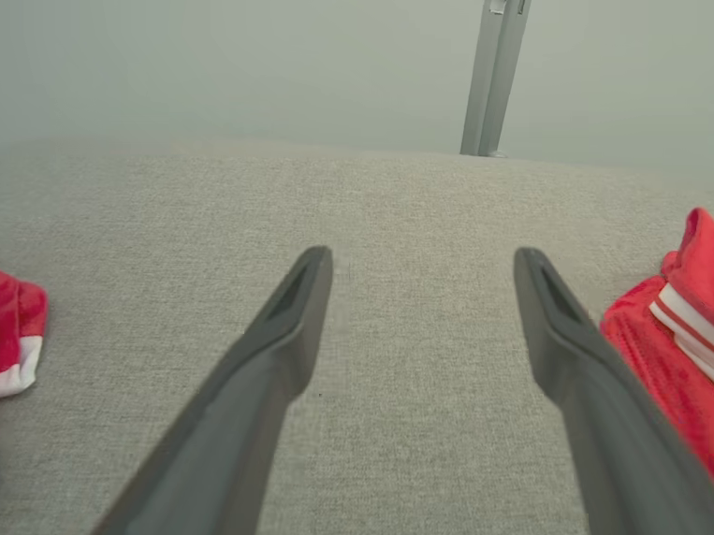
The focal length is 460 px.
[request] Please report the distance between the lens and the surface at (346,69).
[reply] about 65cm
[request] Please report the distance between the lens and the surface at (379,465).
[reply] about 19cm
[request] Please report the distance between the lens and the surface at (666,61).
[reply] about 58cm
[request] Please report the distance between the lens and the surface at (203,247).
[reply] about 29cm
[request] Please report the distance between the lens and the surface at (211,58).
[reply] about 65cm
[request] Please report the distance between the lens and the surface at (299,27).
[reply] about 62cm
